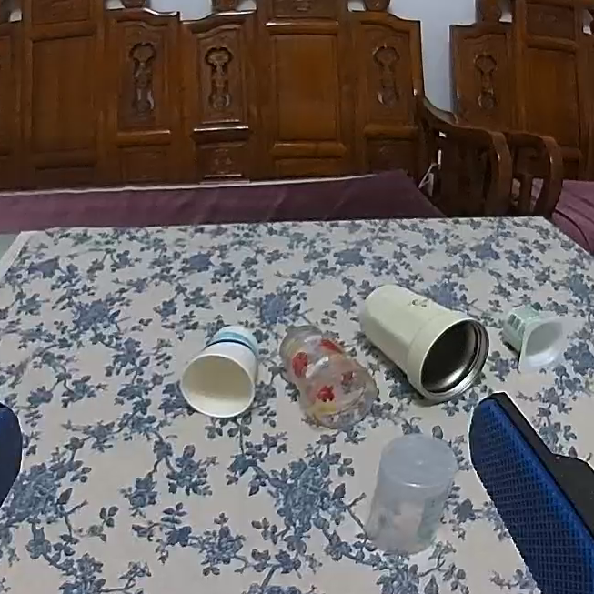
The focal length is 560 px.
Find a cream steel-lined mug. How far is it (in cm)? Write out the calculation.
Pixel: (423, 342)
Edges: (393, 364), (451, 309)
Apparent span = sqrt((451 - 393)**2 + (364 - 309)**2) = 80 px
True span ~ 7.9 cm
Distance from the camera = focal length * true span / apparent span = 560 * 7.9 / 80 = 55.3 cm
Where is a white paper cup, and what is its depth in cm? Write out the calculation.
Pixel: (218, 372)
Edges: (199, 352), (254, 398)
Apparent span = sqrt((254 - 199)**2 + (398 - 352)**2) = 72 px
True span ~ 6.8 cm
Distance from the camera = focal length * true span / apparent span = 560 * 6.8 / 72 = 52.9 cm
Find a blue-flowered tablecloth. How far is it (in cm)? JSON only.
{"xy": [156, 581], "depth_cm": 35.2}
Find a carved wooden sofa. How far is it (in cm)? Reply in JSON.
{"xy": [156, 101], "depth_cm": 156.6}
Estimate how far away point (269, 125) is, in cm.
158.2
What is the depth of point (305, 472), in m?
0.456
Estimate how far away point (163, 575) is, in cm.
35.7
